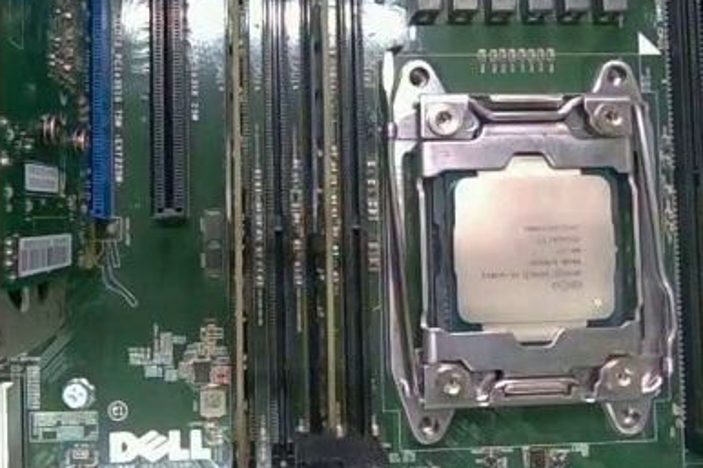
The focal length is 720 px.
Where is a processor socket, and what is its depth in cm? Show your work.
Pixel: (529, 246)
Endpoints: (391, 249), (662, 239)
Apparent size = √((662 - 391)² + (249 - 239)²) = 271 px
Physical size ≈ 7.4 cm
Depth = focal length · physical size / apparent size = 720 · 7.4 / 271 = 19.7 cm
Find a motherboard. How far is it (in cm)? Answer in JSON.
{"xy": [168, 345], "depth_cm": 19.2}
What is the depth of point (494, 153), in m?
0.192
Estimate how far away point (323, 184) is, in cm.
19.5
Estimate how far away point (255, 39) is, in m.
0.196
